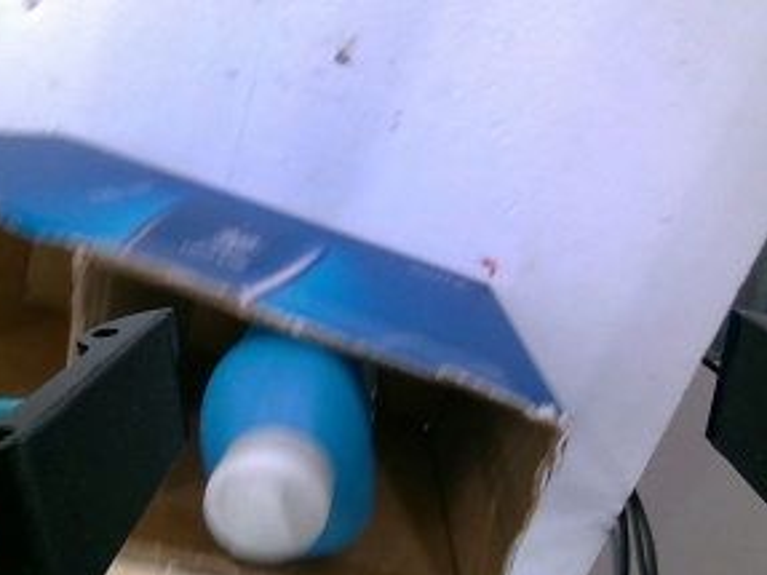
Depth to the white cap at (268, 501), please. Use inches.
It's 5.9 inches away.
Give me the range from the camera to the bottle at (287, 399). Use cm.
16.6 centimeters from the camera.
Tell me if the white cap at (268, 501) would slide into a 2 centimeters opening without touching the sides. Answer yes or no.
No
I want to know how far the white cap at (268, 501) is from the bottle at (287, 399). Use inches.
Around 1.1 inches.
